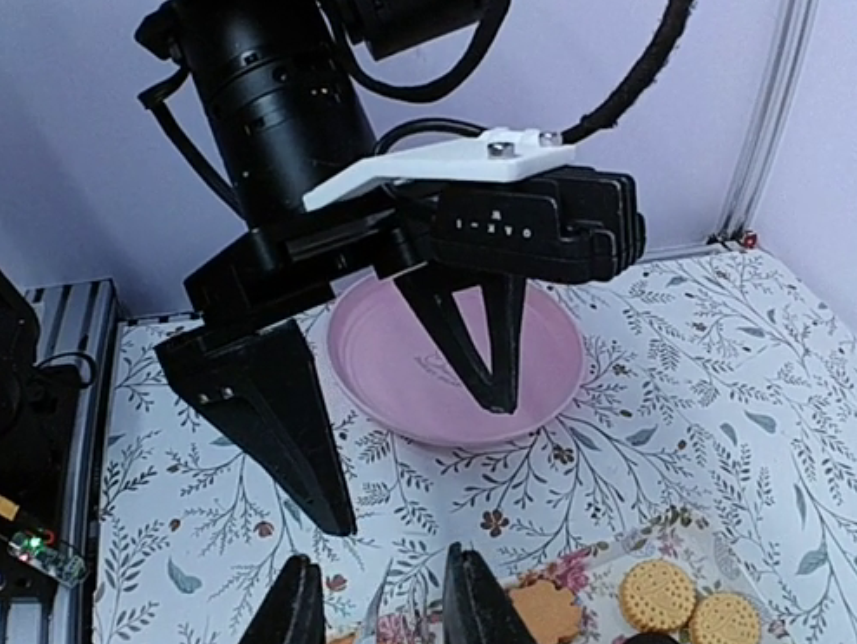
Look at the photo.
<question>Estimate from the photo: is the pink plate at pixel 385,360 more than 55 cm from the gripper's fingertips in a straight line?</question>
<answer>No.</answer>
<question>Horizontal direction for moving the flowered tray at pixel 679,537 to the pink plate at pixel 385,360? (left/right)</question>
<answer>left</answer>
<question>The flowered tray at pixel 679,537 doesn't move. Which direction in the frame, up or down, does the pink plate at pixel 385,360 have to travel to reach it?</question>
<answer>down</answer>
